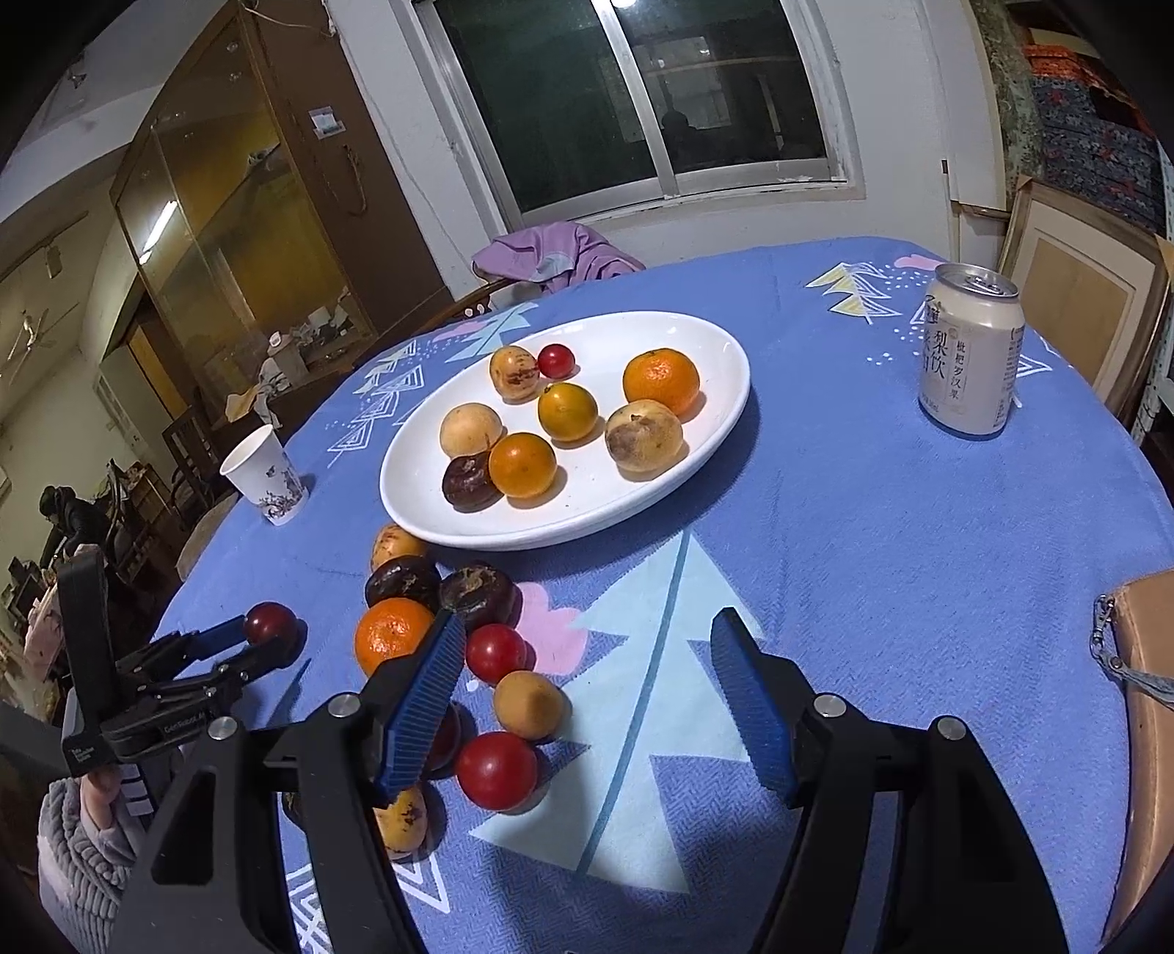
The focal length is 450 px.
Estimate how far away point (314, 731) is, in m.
0.063
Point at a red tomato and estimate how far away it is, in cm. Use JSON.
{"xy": [495, 766], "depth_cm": 13.7}
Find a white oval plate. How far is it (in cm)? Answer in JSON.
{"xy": [409, 505], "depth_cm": 27.1}
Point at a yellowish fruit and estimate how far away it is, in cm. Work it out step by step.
Pixel: (569, 412)
Endpoints: (537, 412), (597, 412)
Size in pixels = 597 - 537 = 60 px
Physical size ≈ 3.8 cm
Depth = focal length · physical size / size in pixels = 450 · 3.8 / 60 = 28.5 cm
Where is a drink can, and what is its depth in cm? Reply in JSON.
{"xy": [955, 316], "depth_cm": 16.1}
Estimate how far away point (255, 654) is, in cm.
19.7
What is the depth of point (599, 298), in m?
0.490
